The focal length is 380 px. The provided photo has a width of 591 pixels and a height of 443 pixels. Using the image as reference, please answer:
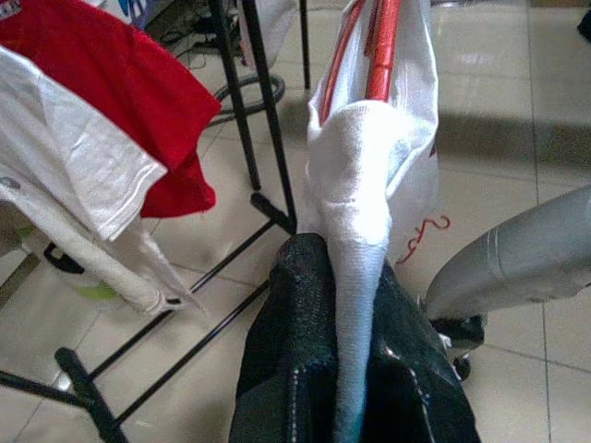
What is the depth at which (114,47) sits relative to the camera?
39.8cm

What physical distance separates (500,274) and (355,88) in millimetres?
408

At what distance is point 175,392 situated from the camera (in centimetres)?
85.2

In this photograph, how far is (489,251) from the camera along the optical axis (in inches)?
17.97

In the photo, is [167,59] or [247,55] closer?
[167,59]

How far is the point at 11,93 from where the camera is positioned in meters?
0.359

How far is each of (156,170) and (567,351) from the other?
97.7 cm

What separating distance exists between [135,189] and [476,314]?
0.498 metres

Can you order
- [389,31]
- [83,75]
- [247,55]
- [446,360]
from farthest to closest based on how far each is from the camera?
[247,55]
[83,75]
[389,31]
[446,360]

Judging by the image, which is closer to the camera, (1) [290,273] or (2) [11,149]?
(1) [290,273]

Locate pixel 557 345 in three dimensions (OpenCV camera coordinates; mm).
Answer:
(616, 292, 883)

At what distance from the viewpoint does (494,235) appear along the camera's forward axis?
0.456 metres

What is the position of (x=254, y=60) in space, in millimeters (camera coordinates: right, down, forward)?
(-82, -306, 703)

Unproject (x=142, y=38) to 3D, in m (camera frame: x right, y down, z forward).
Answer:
(-0.166, -0.197, 0.397)

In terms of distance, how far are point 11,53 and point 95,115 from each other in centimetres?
8.2

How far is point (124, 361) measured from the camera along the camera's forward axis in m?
0.918

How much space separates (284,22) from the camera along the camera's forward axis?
686 millimetres

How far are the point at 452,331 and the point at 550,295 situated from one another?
18.2 centimetres

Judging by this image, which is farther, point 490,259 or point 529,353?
point 529,353

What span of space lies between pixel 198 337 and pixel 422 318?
94.0 centimetres

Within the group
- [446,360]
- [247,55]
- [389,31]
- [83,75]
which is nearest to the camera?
[446,360]

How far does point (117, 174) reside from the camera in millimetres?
438

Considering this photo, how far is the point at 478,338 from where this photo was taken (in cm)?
57.7
